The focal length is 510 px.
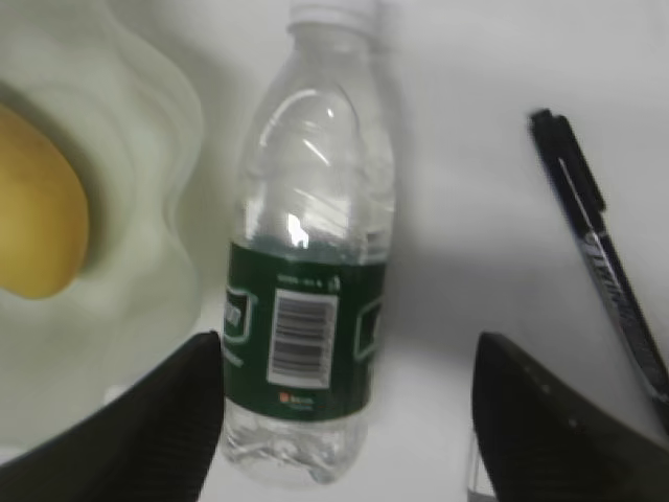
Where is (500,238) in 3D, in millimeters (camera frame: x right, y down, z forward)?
(67, 3, 209)

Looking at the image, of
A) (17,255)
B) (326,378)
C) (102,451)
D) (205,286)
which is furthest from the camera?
(205,286)

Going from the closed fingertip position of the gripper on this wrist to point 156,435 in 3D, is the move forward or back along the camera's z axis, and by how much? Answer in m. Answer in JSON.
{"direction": "back", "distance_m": 0.036}

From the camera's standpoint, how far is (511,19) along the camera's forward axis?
20.1cm

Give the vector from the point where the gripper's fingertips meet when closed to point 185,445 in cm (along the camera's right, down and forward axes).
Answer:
(-3.1, 0.4, -2.3)

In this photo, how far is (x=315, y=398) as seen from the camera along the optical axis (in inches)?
6.89

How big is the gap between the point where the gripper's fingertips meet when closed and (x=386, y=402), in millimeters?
114

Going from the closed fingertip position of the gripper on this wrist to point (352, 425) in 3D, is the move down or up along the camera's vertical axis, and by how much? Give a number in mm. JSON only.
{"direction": "down", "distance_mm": 36}

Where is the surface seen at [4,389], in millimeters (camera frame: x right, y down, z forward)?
(-171, 81, 268)

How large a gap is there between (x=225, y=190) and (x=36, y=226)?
77 millimetres

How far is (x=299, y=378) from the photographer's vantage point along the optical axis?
0.568 ft

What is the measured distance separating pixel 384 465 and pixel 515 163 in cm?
14.2

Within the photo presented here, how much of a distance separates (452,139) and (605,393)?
11.8 centimetres

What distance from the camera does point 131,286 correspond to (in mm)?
245

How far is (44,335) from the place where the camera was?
250 mm

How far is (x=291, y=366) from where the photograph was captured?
17.3 centimetres

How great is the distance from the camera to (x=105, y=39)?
0.228 metres

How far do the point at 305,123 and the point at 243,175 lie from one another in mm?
30

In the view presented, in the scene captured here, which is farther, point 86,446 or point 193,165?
point 193,165

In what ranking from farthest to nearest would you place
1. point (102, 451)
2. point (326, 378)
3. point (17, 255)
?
point (17, 255), point (326, 378), point (102, 451)

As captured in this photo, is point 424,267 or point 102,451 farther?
point 424,267

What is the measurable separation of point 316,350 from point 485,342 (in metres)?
0.070

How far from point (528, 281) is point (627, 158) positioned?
5.9 centimetres

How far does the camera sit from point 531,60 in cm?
20.0

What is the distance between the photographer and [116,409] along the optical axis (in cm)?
8.4

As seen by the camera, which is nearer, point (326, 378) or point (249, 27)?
point (326, 378)

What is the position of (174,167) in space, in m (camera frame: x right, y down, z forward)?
(-0.074, -0.030, 0.237)
